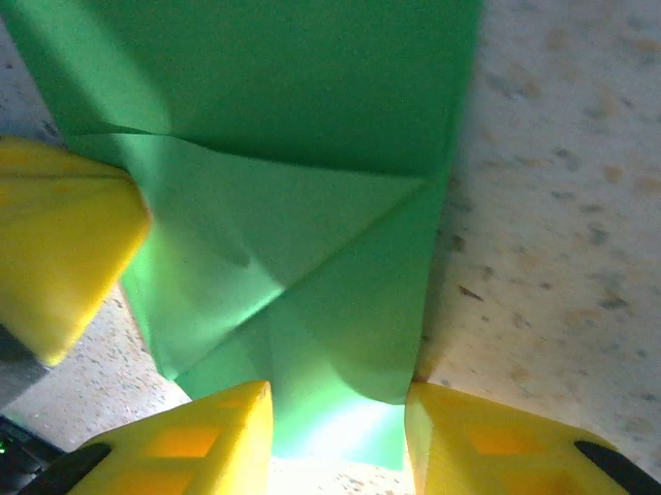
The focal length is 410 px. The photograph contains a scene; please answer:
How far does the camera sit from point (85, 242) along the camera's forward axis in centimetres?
8.4

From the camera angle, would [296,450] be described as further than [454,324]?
Yes

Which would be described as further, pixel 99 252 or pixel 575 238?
pixel 99 252

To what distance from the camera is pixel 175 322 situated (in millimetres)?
122

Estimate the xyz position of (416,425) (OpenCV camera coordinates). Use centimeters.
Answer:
(1.7, 3.5, 8.0)

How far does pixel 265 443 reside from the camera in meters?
0.088

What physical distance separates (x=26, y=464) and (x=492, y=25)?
1.561 feet

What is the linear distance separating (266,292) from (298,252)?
17mm

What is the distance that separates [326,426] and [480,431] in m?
0.053

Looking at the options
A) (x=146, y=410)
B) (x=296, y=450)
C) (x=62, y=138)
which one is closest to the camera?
(x=62, y=138)

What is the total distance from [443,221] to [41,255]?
0.074 metres

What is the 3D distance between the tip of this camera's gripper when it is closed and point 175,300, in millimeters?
55

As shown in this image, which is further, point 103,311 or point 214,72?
point 103,311

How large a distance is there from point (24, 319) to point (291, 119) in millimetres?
63

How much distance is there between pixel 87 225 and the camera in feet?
0.275

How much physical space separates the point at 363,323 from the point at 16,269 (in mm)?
66

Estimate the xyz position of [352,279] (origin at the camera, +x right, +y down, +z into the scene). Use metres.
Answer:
(0.004, 0.006, 0.080)

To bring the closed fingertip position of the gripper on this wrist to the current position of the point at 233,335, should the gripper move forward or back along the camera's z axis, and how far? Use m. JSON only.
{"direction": "forward", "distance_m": 0.018}

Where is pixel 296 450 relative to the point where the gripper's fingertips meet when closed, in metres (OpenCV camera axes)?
(-0.013, 0.029, 0.036)

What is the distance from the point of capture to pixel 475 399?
0.078m

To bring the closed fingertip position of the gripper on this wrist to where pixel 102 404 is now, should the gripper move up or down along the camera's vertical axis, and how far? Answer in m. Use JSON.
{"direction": "down", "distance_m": 0.046}

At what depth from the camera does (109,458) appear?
2.40 inches

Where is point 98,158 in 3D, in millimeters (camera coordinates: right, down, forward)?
(-57, -23, 98)

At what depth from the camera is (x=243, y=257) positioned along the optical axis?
91 mm

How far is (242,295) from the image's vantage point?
98 mm

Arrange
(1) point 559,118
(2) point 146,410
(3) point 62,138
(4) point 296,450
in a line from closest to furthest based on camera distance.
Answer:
1. (1) point 559,118
2. (3) point 62,138
3. (4) point 296,450
4. (2) point 146,410

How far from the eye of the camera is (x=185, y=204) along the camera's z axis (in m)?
0.091
